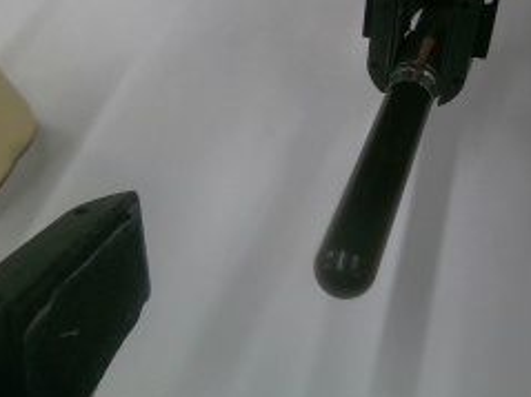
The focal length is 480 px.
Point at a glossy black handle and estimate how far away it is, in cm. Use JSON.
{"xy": [361, 227], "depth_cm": 12.3}
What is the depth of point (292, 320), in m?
0.198
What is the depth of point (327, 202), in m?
0.226
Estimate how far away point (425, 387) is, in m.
0.183
